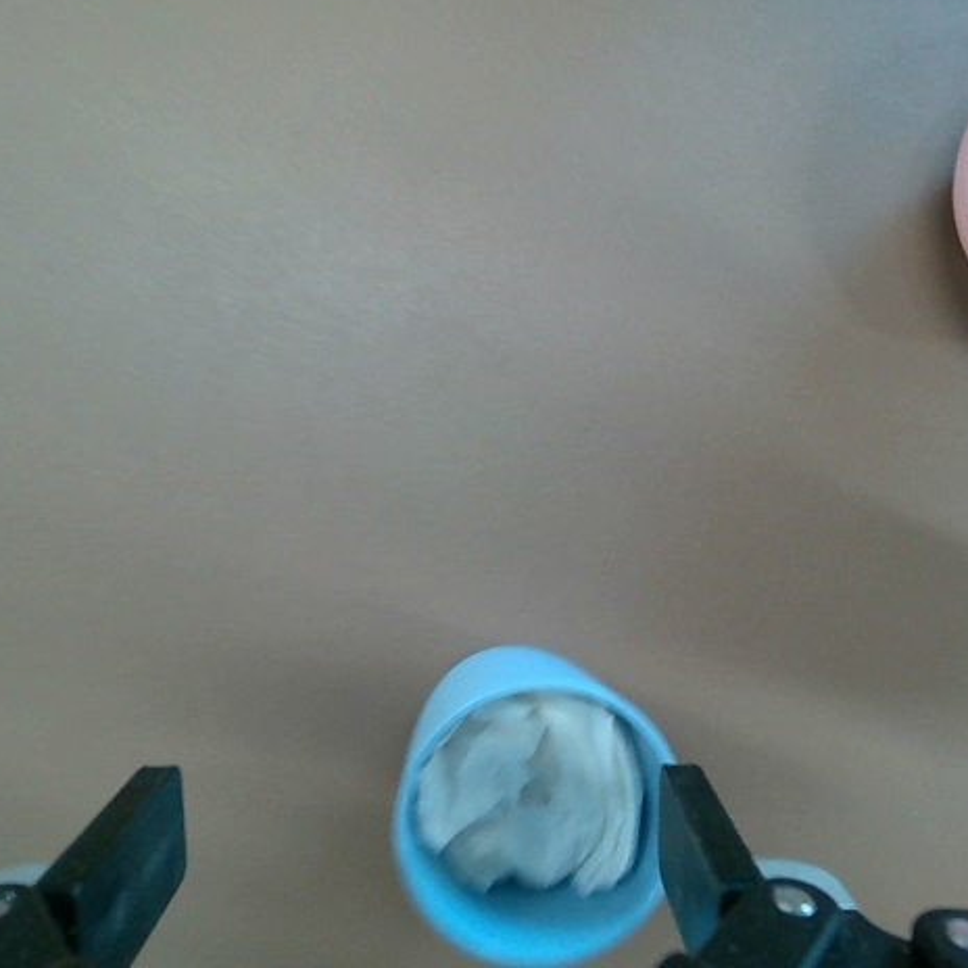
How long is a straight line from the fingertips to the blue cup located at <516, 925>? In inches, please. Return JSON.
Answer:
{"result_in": 4.0}
